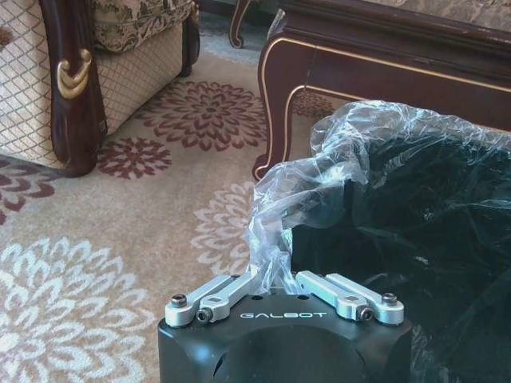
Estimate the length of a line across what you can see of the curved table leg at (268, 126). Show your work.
Real size ≈ 38.5 cm
Opposite edges: (256, 178), (290, 41)
Apparent size = sqrt((290 - 256)^2 + (178 - 41)^2) = 141 px
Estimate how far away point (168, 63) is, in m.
1.212
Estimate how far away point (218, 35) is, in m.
2.050
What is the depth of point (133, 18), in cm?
78.6
